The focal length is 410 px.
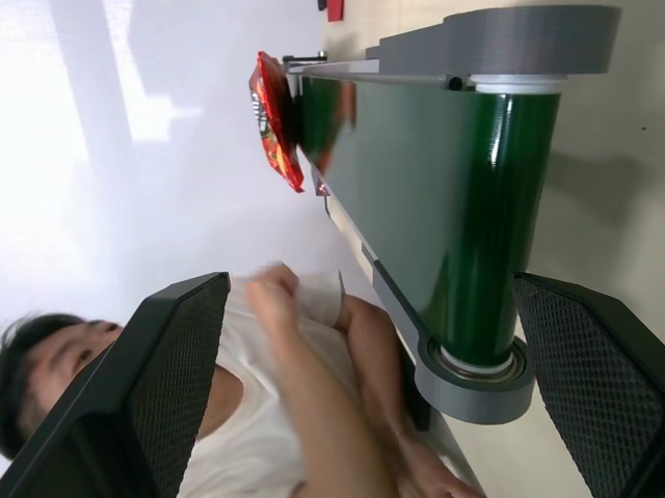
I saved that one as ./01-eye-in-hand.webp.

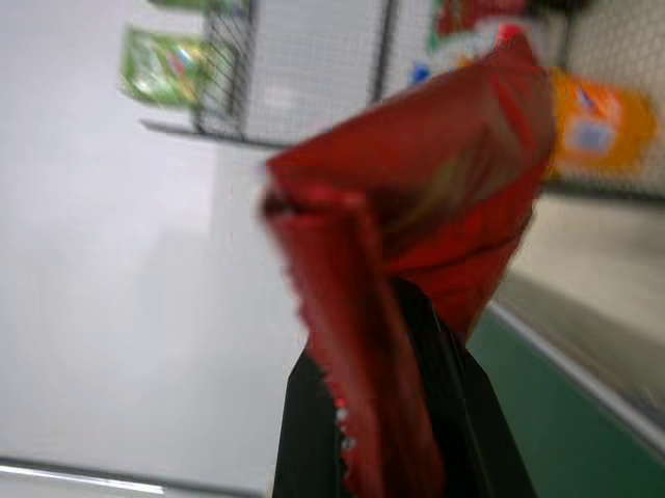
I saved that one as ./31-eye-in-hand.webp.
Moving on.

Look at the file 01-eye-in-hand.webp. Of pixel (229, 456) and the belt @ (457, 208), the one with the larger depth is pixel (229, 456).
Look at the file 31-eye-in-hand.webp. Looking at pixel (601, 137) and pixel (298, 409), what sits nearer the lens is pixel (298, 409).
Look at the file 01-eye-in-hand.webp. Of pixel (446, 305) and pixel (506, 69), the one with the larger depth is pixel (446, 305).
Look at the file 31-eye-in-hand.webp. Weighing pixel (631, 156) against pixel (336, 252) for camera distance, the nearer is pixel (336, 252).
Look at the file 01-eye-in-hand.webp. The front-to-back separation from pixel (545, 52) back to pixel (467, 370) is 4 centimetres.
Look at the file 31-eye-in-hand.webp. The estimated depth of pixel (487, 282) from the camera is 11 centimetres.
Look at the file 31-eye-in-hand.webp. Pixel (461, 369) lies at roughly 7 centimetres from the camera.
